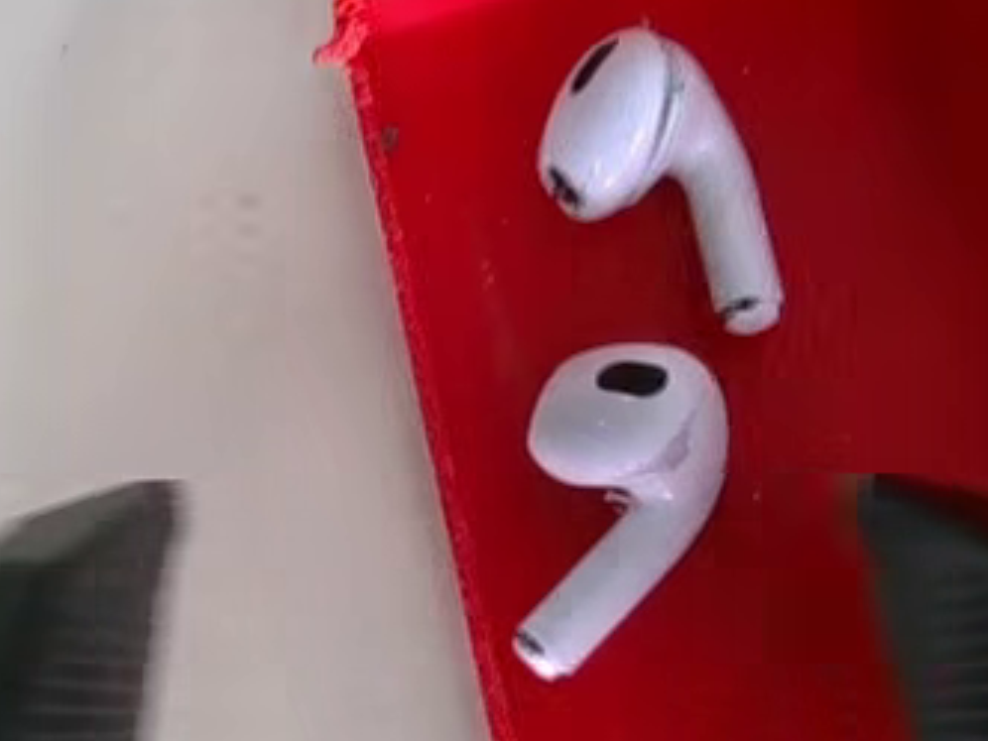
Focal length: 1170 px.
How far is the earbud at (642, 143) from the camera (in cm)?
14.2
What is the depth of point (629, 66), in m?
0.135
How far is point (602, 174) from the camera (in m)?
0.137
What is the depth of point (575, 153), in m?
0.137
